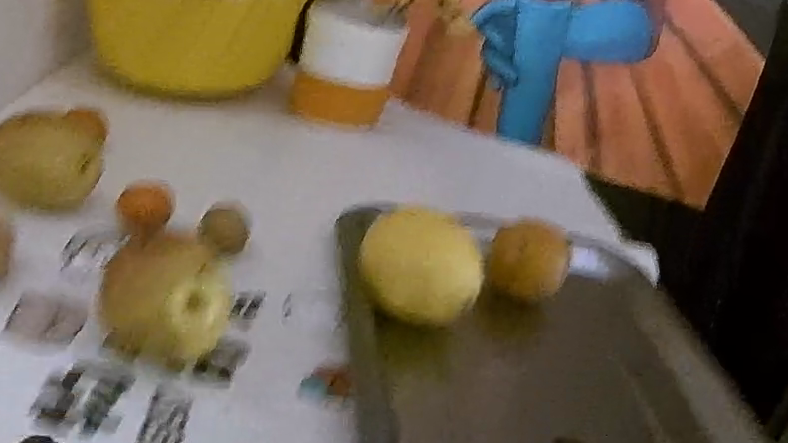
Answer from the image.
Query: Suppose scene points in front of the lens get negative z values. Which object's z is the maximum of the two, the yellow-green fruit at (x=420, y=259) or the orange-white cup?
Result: the yellow-green fruit
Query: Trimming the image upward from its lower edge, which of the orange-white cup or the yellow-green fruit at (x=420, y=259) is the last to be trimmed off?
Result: the orange-white cup
